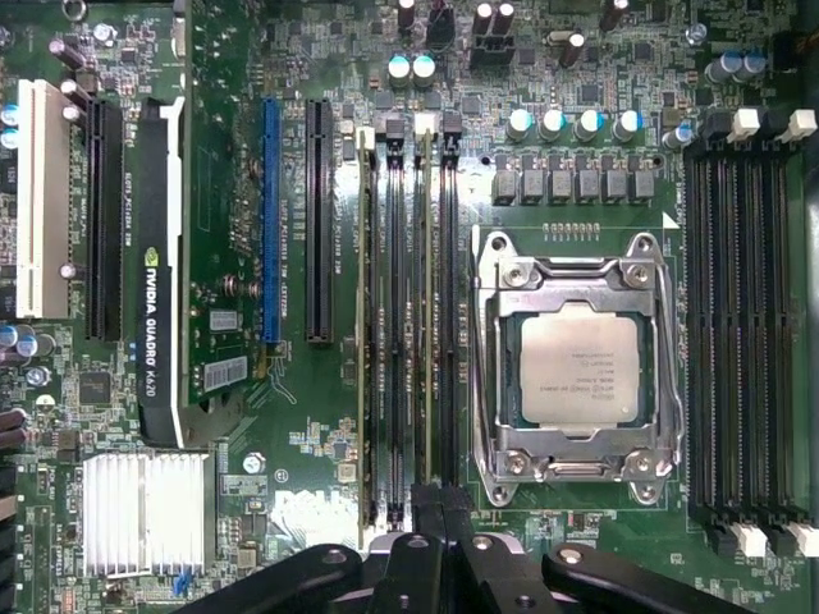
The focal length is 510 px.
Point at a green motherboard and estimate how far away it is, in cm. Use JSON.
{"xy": [321, 424], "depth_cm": 19.2}
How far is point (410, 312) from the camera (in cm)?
19.1
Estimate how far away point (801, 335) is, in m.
0.19
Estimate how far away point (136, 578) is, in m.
0.19
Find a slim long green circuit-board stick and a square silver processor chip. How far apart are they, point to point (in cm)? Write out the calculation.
Slim long green circuit-board stick: pixel (421, 321), depth ~ 19.1 cm
Square silver processor chip: pixel (579, 369), depth ~ 18.5 cm
Difference across the image ~ 6.0 cm
Depth difference = 19.1 - 18.5 = 0.6 cm
Total distance = sqrt(difference across the image**2 + depth difference**2) = sqrt(6.0**2 + 0.6**2) = 6.0 cm
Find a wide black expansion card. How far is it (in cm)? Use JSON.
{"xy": [160, 256], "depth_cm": 12.3}
